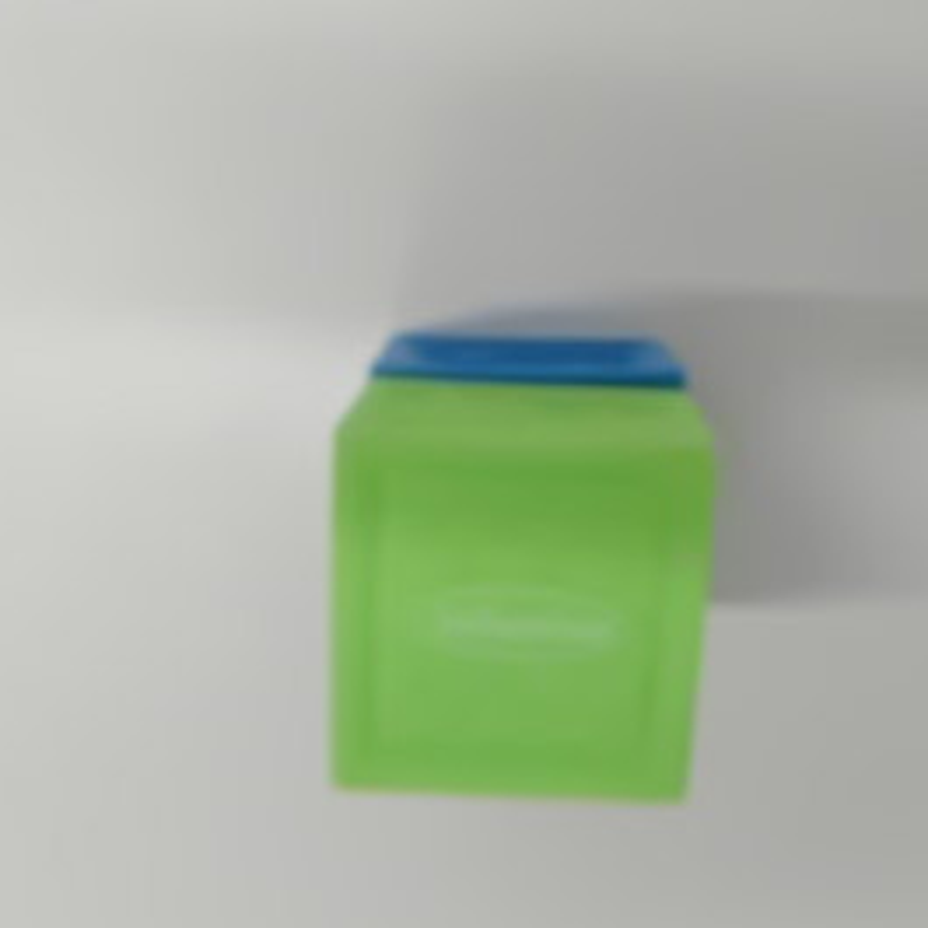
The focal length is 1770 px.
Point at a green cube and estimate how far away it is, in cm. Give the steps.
Location: (527, 481)
Endpoints: (337, 559), (708, 572)
Apparent size = √((708 - 337)² + (572 - 559)²) = 371 px
True size ≈ 5.3 cm
Depth = focal length × true size / apparent size = 1770 × 5.3 / 371 = 25.3 cm
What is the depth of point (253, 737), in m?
0.371
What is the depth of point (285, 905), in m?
0.382
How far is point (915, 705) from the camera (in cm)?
36.7
